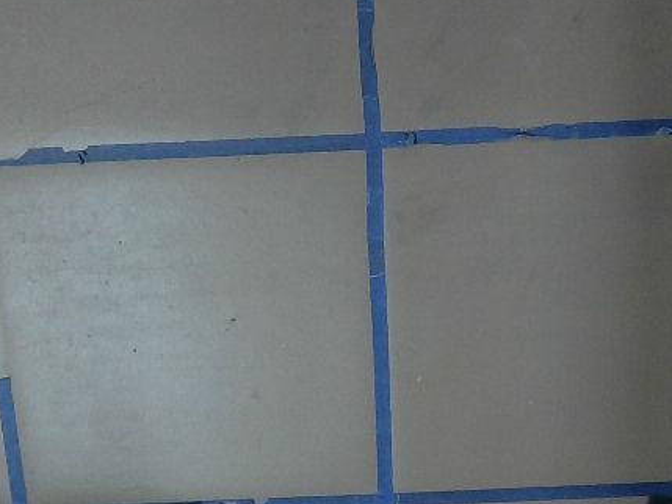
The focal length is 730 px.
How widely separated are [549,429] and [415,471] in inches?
3.65

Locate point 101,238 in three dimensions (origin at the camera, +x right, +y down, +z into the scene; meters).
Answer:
(-0.148, -0.008, 0.465)

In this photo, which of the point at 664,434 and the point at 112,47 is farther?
the point at 664,434

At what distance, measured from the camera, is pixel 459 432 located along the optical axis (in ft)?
1.573

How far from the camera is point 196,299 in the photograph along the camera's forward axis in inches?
18.51

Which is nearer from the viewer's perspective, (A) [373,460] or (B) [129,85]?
(B) [129,85]

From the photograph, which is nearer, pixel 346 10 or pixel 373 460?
pixel 346 10

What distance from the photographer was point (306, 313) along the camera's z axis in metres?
0.469

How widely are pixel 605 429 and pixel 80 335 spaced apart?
0.349m

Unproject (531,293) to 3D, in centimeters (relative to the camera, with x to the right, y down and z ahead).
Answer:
(12.5, 2.7, 46.1)

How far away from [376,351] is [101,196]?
0.654 ft

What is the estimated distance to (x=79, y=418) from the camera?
0.487m

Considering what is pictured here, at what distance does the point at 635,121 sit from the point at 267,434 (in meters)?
0.308

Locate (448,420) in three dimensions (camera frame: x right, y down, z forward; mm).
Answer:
(74, 111, 478)

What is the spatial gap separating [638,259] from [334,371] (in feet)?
0.679

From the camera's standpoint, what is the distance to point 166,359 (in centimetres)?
47.8

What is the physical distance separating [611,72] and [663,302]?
0.149m

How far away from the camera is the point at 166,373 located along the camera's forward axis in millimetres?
480

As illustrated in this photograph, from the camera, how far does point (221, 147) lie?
17.80 inches

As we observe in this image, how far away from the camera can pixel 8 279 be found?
47.2cm

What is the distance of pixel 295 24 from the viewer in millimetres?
437
